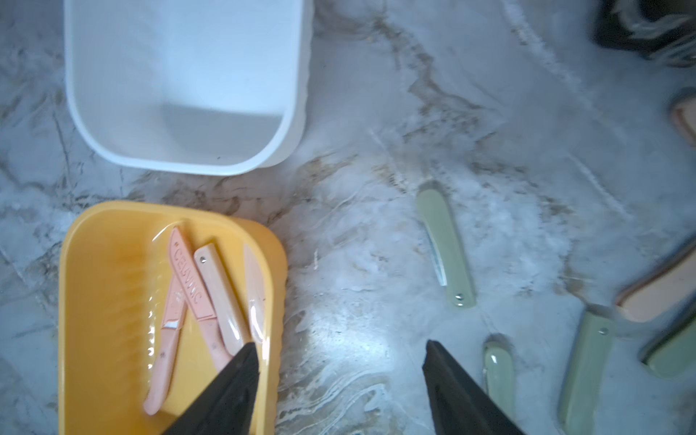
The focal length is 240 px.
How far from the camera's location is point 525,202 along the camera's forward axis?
19.9cm

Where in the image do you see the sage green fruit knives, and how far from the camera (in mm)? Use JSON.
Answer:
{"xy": [446, 248], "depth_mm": 200}

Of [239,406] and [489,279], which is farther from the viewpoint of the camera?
[489,279]

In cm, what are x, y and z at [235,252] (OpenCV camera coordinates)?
(-10.1, 3.1, 22.8)

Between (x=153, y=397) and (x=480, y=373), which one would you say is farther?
(x=153, y=397)

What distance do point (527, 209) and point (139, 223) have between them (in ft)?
1.095

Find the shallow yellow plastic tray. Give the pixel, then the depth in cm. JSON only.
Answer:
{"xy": [102, 301], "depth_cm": 20.6}

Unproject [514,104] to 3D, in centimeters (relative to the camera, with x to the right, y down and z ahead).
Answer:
(13.7, -8.4, 19.5)

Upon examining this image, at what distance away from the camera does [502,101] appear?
0.196 meters

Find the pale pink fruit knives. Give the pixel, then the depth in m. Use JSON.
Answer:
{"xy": [186, 278], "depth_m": 0.225}

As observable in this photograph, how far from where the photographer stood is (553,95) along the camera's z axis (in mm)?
192

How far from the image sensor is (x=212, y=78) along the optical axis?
0.223m

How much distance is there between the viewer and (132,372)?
0.779 feet

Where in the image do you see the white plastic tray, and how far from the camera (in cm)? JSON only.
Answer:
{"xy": [169, 75], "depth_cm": 22.7}

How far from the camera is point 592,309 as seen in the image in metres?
0.199

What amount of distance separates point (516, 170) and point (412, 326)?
150 mm

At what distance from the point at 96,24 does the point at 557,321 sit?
411 mm

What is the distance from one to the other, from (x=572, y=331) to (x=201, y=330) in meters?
0.323

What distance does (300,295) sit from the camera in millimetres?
229

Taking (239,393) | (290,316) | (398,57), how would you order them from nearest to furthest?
(239,393)
(398,57)
(290,316)

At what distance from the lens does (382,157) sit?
0.690ft
